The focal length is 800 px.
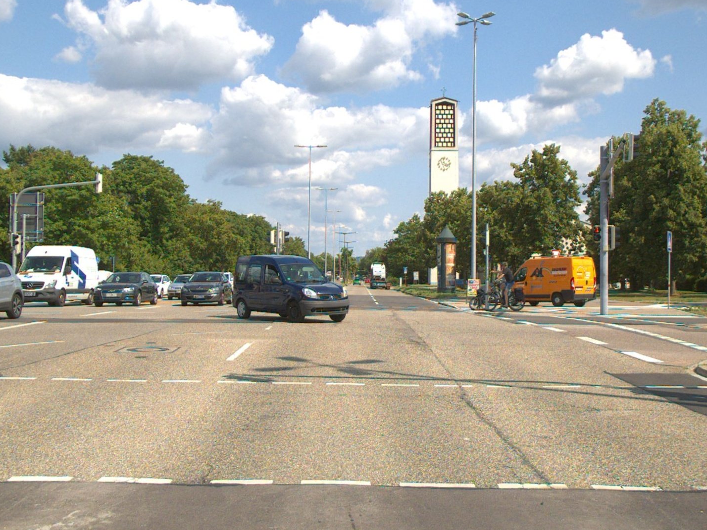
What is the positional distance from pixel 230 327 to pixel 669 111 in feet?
152

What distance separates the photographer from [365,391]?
9725 millimetres

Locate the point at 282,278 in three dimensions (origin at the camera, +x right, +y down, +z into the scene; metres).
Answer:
(-1.96, 0.36, 22.00)

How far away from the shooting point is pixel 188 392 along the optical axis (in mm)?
9348

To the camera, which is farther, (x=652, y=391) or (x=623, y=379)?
(x=623, y=379)

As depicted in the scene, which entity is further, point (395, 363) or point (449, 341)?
point (449, 341)

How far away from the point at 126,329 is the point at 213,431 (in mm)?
11744

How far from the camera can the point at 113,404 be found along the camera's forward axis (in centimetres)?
857

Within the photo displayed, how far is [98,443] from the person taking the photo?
6.74 m

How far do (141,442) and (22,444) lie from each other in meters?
0.95

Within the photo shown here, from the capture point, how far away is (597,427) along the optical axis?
7.70m

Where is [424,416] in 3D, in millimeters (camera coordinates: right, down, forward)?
(724, 1473, 8168)

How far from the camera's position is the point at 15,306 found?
2229 cm

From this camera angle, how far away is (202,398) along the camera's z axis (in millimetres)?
8991

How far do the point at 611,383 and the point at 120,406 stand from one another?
621 cm

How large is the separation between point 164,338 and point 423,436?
9.96m

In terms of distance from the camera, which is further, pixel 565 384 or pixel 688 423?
pixel 565 384

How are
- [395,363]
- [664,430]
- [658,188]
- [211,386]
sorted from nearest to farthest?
[664,430]
[211,386]
[395,363]
[658,188]

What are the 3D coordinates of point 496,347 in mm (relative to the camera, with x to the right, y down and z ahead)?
(2650, 1463, 14780)

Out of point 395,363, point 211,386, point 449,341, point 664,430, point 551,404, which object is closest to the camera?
point 664,430

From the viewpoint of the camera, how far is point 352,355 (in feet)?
44.2

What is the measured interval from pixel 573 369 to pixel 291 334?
706cm

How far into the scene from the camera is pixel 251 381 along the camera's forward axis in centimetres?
1044
